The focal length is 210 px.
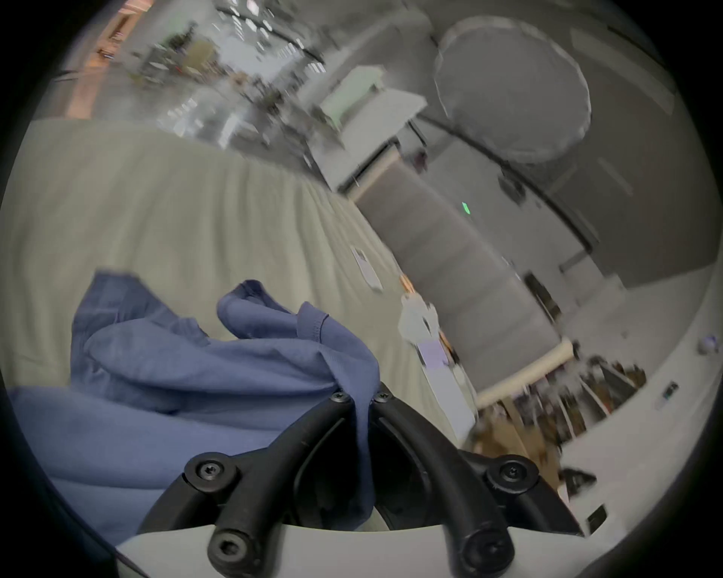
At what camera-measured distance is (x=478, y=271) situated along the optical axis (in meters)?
0.658

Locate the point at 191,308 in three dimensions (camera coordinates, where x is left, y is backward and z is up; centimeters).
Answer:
(21.7, -21.8, -2.3)

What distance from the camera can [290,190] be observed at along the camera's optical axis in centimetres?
66.4

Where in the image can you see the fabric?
(235, 352)

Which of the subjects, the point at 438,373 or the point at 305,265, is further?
the point at 438,373

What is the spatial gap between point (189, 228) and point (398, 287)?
62.0 cm

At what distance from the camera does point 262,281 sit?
13.28 inches

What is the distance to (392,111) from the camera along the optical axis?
2015mm

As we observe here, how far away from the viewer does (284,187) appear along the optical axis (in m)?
0.655

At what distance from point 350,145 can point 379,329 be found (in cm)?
279.8

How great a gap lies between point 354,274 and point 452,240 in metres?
0.393

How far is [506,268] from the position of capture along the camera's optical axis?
0.612 meters

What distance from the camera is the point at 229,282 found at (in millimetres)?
287

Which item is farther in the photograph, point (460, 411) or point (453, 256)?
point (453, 256)

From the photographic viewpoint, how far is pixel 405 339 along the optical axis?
528 millimetres

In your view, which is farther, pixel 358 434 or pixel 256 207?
pixel 256 207

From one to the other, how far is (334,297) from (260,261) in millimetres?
171

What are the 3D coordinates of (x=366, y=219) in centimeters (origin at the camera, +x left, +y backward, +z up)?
(-2.3, -93.9, 32.1)
